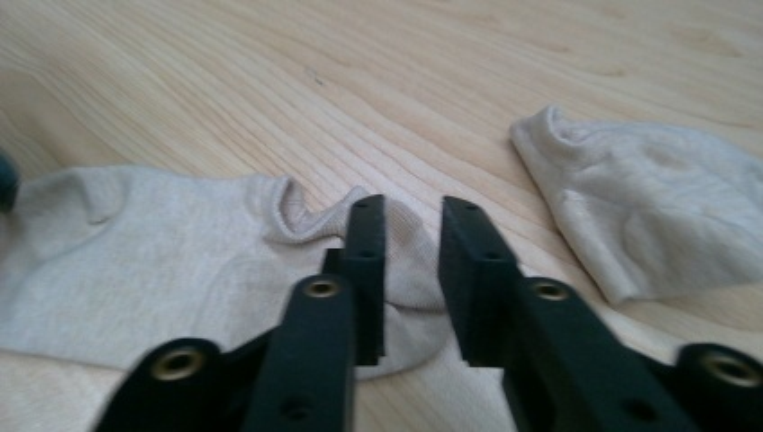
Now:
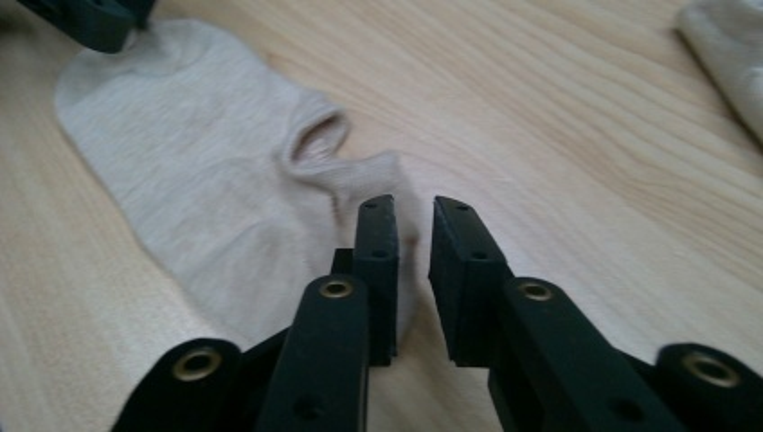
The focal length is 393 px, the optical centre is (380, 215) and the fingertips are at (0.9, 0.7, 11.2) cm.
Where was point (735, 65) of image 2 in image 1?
[552, 185]
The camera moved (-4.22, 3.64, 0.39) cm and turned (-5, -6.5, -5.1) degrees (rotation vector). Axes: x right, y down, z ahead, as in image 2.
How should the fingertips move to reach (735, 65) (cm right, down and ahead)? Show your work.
In image 1: (552, 185)
Lens distortion: small
Without the rotation = (552, 185) rotated by (5, 6.5, 5.1) degrees = (614, 166)
Parallax in x = 614 - 735 = -121 px
Pixels from centre = 614 - 380 = 234 px
Depth = (focal length × move right - pixels from centre × move ahead) / parallax = (393 × (-4.22) - 234 × 0.39) / (-121) = (-1658.46 - 91.26) / (-121) = -1749.72 / (-121) = 14.5 cm
Right of the camera = (x - centre x) × depth / focal length = (735 - 380) × 14.5 / 393 = 13.1 cm
Down from the camera = (y - centre y) × depth / focal length = (65 - 215) × 14.5 / 393 = -5.5 cm
Offset = (right, down, depth) - fingertips = (13.1, -5.5, 14.5) - (0.9, 0.7, 11.2) = (12.2, -6.2, 3.3) cm
Is that point where the fingertips would close? no
